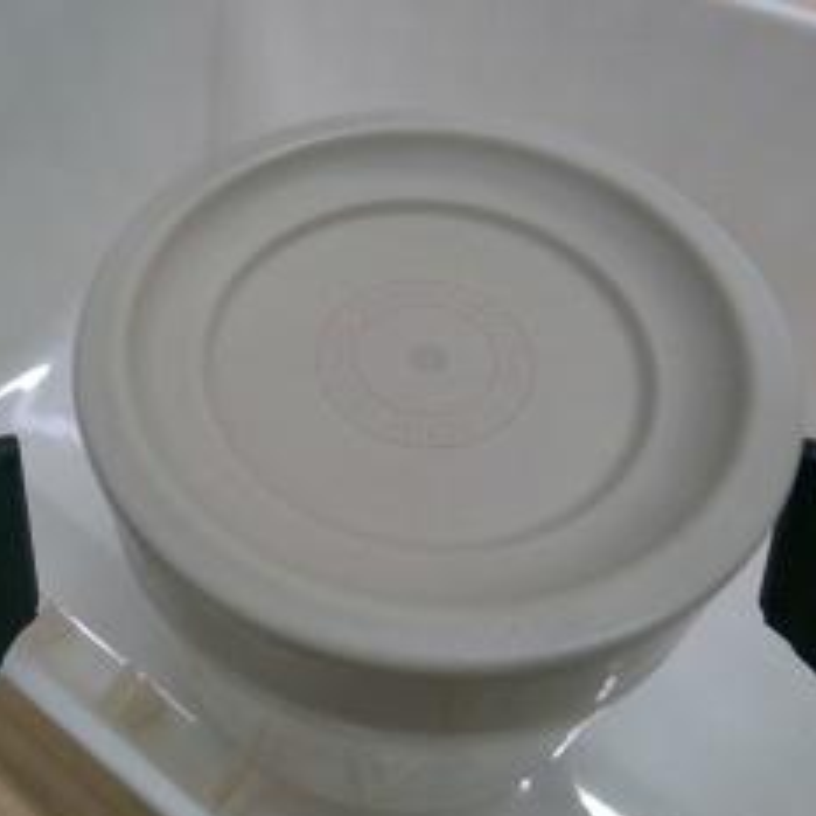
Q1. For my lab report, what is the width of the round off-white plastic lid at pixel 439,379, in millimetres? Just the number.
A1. 75

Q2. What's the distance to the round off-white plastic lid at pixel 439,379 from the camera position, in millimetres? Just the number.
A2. 88

